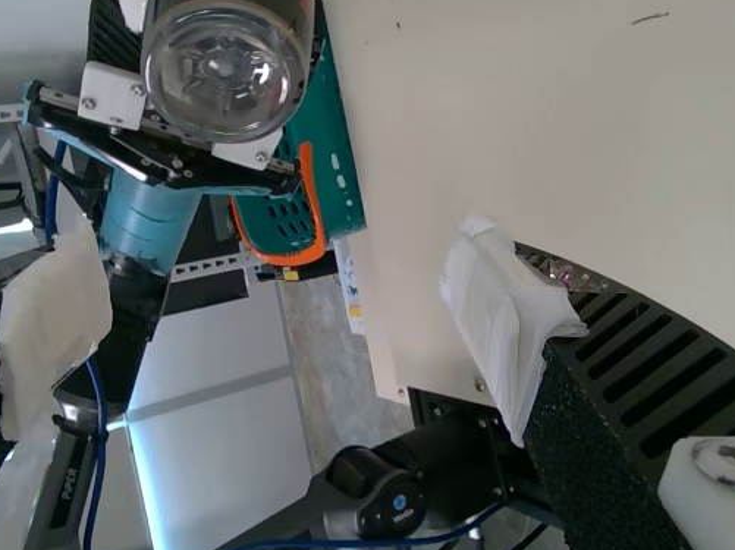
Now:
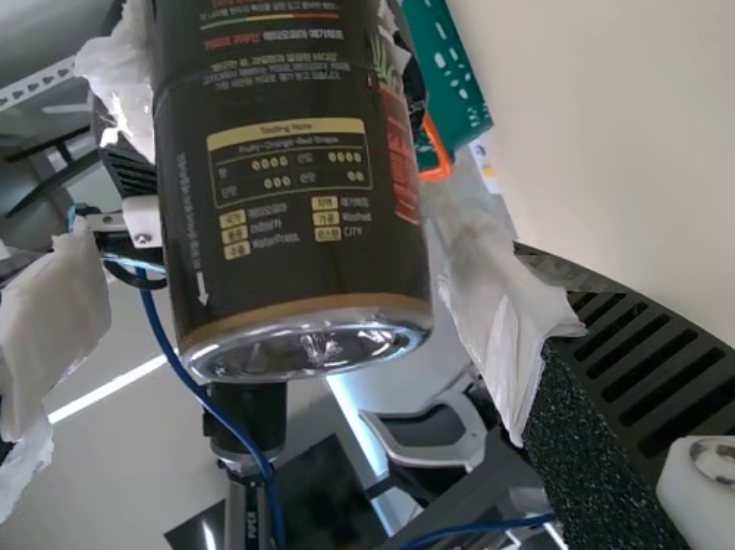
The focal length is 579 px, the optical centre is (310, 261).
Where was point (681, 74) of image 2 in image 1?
[496, 163]
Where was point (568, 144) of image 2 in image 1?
[418, 228]
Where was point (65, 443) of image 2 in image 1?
out of view
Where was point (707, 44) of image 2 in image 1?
[512, 140]
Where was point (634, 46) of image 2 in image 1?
[469, 143]
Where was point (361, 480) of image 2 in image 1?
out of view
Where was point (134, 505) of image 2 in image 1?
out of view
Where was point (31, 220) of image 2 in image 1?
out of view
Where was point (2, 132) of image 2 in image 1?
out of view
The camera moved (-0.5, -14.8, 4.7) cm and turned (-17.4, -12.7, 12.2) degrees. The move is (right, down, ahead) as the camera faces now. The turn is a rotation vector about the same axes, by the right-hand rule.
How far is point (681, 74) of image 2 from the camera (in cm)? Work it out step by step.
Same point in image 1: (496, 163)
Lens distortion: small
With the camera's turn undone = (496, 163) rotated by (17.4, 12.7, -12.2) degrees = (633, -121)
Shift in y = -121 - 74 = -195 px
Pixels from centre = -121 - 261 = -382 px
Depth = (focal length * move down - pixels from centre * move ahead) / shift = (579 * (-14.8) - (-382) * 4.7) / (-195) = (-8569.2 - (-1795.4)) / (-195) = -6773.8 / (-195) = 34.7 cm
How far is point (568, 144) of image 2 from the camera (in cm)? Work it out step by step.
Same point in image 1: (418, 228)
Lens distortion: small
With the camera's turn undone = (418, 228) rotated by (17.4, 12.7, -12.2) degrees = (541, -8)
Shift in y = -8 - 144 = -152 px
Pixels from centre = -8 - 261 = -269 px
Depth = (focal length * move down - pixels from centre * move ahead) / shift = (579 * (-14.8) - (-269) * 4.7) / (-152) = (-8569.2 - (-1264.3)) / (-152) = -7304.9 / (-152) = 48.1 cm
